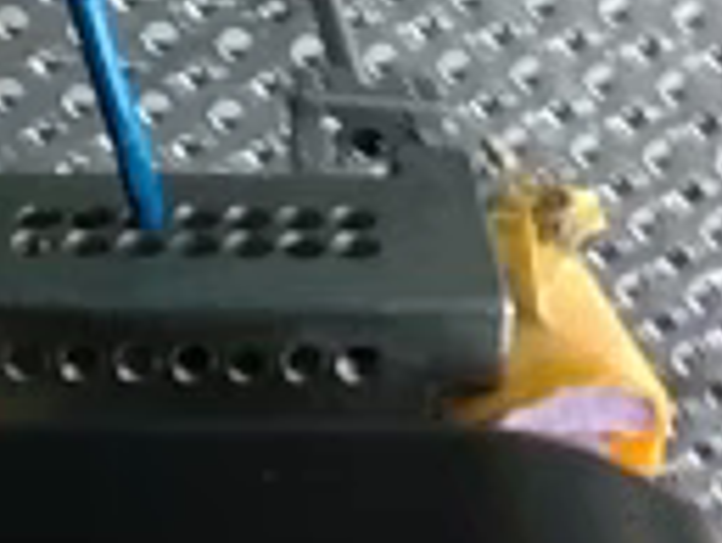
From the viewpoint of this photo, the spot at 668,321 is 0.509 meters away.
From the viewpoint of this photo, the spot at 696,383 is 0.517 meters away.
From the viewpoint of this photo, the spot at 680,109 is 0.481 meters away.
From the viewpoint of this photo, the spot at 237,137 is 0.473 meters away.
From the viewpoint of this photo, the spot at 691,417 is 0.522 meters away.
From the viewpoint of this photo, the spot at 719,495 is 0.533 meters away.
